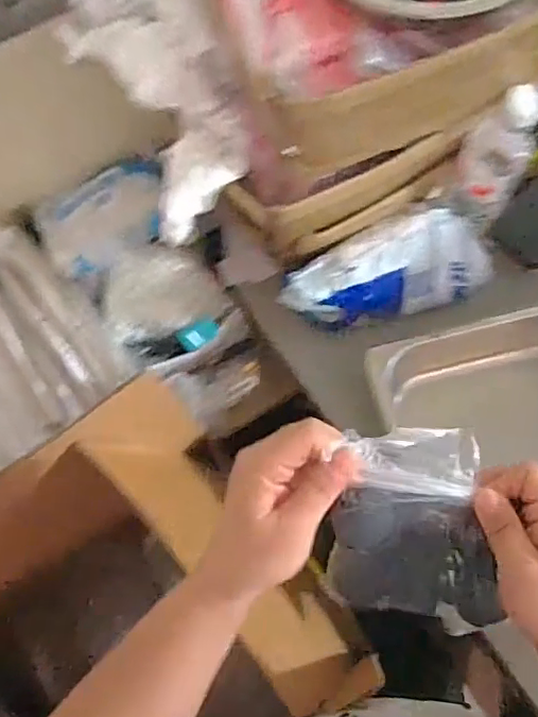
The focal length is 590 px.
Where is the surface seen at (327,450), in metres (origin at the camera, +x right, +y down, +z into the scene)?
(0.034, 0.054, 0.330)

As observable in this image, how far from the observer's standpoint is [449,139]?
64.1 centimetres

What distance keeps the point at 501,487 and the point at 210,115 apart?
47.1 cm

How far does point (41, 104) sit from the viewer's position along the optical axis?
811 mm

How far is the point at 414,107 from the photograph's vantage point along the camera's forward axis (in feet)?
1.927

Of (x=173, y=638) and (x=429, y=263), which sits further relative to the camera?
(x=429, y=263)

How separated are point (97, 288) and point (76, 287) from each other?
0.023 m

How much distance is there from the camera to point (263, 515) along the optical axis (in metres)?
0.326

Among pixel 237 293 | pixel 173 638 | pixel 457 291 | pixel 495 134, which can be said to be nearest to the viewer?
pixel 173 638

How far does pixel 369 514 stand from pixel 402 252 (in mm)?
391

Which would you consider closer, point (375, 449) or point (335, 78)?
point (375, 449)

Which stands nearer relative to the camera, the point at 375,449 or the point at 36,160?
the point at 375,449

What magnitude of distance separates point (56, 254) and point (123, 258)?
81mm

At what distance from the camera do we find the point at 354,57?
550 mm

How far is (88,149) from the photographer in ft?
2.871

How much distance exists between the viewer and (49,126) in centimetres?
83.3

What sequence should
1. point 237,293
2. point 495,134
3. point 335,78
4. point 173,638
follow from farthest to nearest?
point 237,293, point 495,134, point 335,78, point 173,638

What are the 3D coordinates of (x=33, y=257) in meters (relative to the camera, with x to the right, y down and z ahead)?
(-0.269, -0.107, 0.787)

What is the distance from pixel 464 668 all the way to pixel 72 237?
65.9 cm

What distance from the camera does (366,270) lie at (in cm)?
66.7

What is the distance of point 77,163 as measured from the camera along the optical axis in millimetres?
878

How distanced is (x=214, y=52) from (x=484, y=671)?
0.625 meters

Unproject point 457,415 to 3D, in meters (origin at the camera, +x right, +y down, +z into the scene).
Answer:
(0.291, 0.089, 0.873)
